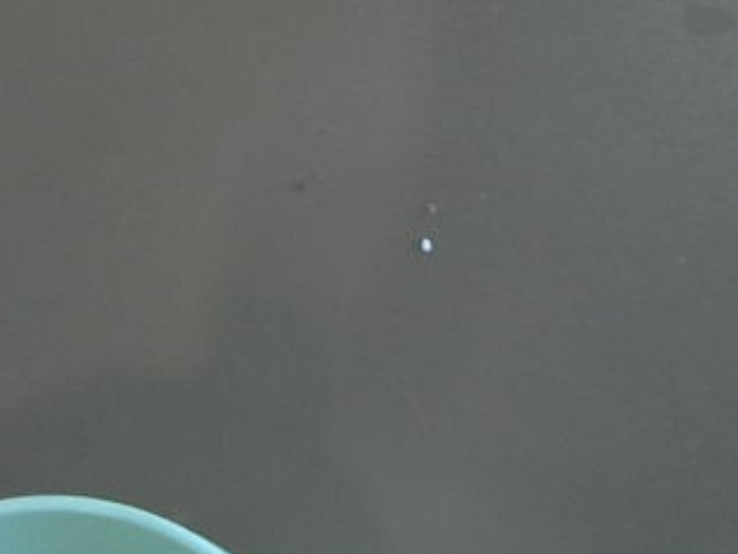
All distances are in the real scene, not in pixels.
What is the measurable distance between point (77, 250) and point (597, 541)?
154 mm

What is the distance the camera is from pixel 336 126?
0.931ft

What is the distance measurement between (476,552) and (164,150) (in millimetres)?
133

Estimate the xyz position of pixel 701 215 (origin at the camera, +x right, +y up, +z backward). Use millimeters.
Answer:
(81, 15, -263)

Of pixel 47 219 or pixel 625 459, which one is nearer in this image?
pixel 625 459

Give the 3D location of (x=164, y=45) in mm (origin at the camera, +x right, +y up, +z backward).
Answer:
(-56, 64, -297)

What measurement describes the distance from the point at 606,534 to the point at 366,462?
60 mm

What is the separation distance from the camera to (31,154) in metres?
0.298

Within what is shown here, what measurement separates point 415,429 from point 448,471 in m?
0.013

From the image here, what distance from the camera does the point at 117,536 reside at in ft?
0.778

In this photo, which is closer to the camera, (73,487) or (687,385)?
(687,385)

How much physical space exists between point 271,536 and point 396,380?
5.0cm

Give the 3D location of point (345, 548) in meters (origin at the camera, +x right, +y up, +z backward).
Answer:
(-0.006, -0.067, -0.264)

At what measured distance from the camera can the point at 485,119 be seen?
27.7 centimetres

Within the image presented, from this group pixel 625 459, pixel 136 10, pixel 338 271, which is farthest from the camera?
pixel 136 10

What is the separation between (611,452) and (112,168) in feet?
0.493

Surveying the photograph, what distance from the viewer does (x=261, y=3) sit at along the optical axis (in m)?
0.294

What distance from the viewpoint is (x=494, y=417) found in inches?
10.38

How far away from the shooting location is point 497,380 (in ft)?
0.869

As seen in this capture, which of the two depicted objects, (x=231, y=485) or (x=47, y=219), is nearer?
(x=231, y=485)

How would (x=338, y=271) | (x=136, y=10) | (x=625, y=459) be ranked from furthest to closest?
1. (x=136, y=10)
2. (x=338, y=271)
3. (x=625, y=459)

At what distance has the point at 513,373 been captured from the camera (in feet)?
0.868

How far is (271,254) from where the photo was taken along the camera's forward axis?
281mm
